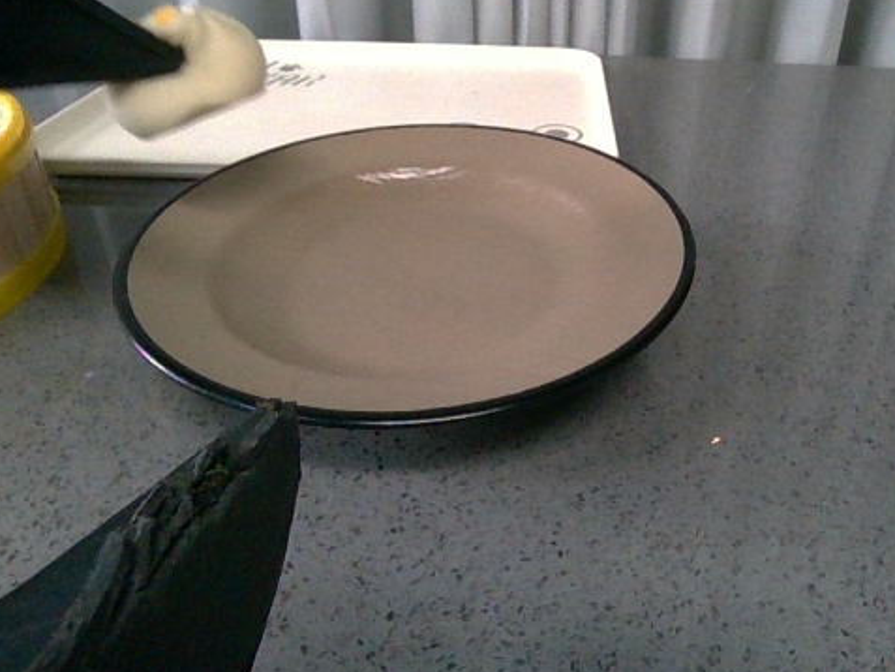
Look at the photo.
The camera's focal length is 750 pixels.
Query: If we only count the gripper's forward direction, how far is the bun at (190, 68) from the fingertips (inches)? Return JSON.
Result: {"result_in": 8.1}
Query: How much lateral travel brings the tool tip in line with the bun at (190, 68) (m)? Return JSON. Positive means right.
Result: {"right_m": -0.137}
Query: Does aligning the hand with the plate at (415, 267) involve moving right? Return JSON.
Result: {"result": false}
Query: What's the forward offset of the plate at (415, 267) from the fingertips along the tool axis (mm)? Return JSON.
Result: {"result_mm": 225}
